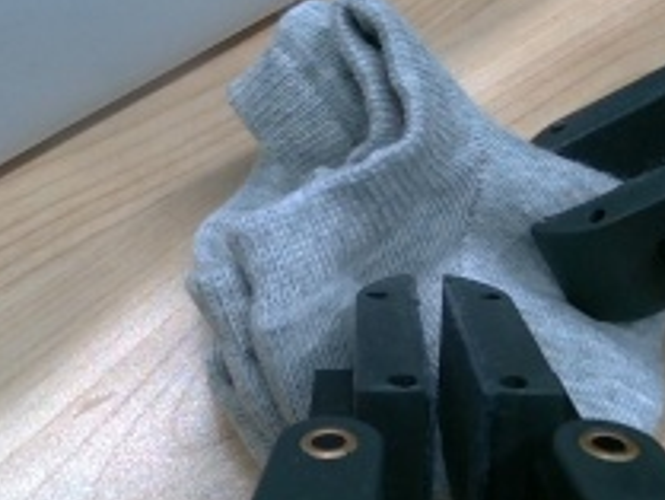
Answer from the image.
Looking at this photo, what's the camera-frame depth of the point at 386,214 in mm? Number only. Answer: 99
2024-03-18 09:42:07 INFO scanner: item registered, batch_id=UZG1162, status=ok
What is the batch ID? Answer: UZG1162
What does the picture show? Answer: A close-up of grey knitted fabric on a wooden surface, with black gripper jaws around it.
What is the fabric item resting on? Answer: A light wooden surface
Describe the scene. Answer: A soft grey knitted item, which looks like a sock or folded socks, lies on a light wood-grain surface. Black gripper fingers reach in from the bottom, and another pair of black jaws touches the fabric from the right. A plain pale surface fills the top left corner.
